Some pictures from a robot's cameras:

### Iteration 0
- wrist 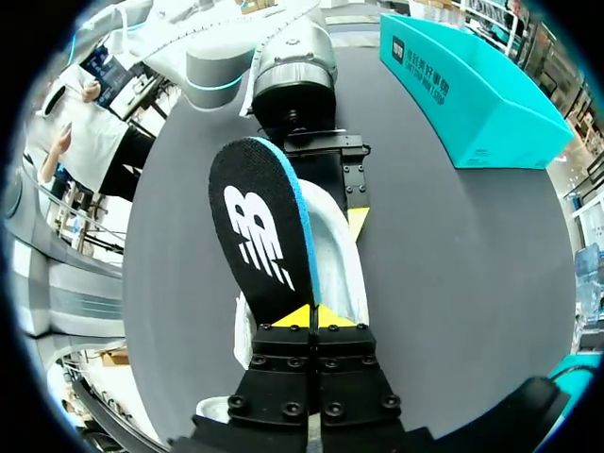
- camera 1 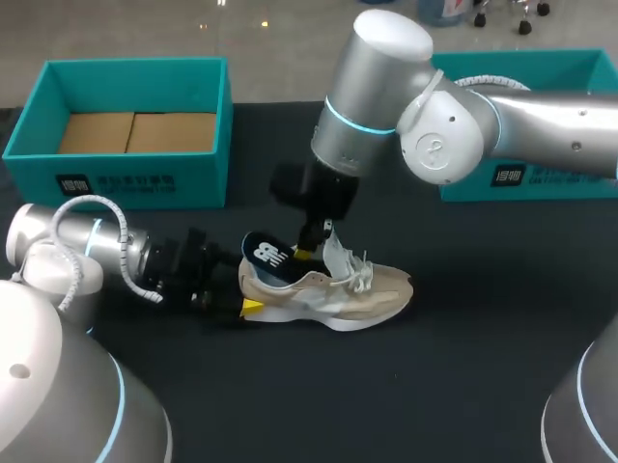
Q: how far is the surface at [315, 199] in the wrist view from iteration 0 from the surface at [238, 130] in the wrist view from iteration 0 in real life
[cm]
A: about 29.2 centimeters
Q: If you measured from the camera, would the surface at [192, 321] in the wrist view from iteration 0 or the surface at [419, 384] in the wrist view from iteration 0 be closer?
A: the surface at [419, 384] in the wrist view from iteration 0

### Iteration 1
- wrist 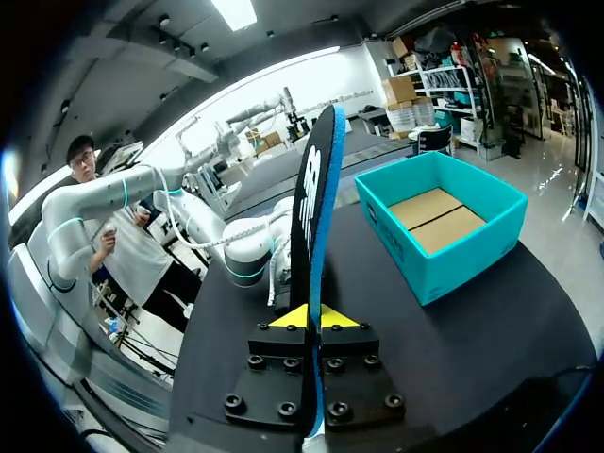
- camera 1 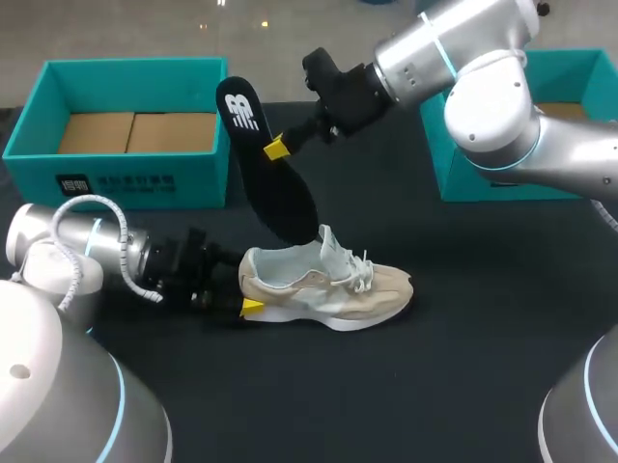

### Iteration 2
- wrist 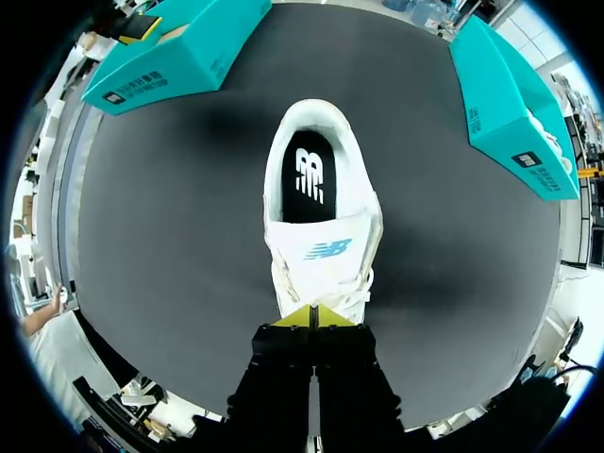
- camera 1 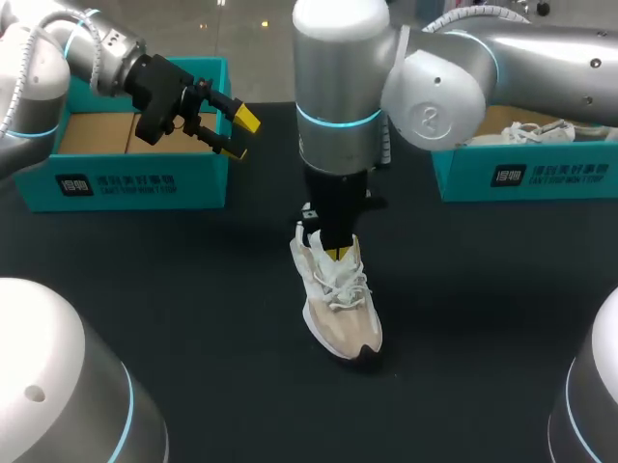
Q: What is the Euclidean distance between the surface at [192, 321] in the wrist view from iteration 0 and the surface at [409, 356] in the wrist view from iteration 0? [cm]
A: about 28.1 centimeters
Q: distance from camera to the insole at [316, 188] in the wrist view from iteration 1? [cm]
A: about 9.6 centimeters
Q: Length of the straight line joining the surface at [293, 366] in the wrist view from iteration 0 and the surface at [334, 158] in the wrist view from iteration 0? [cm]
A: about 24.8 centimeters
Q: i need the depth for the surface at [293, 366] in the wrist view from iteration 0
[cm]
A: about 6.4 centimeters
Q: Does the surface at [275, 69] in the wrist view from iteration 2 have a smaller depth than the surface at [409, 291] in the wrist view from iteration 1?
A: yep
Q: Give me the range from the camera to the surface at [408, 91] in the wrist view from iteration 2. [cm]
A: about 23.3 centimeters
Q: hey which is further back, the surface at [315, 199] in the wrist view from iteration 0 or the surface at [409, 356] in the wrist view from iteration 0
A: the surface at [409, 356] in the wrist view from iteration 0
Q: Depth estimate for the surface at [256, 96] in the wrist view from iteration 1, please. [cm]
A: about 343.8 centimeters
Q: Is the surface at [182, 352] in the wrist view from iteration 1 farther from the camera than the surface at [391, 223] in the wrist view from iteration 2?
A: yep
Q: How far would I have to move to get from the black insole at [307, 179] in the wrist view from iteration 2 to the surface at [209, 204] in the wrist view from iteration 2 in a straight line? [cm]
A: about 14.6 centimeters
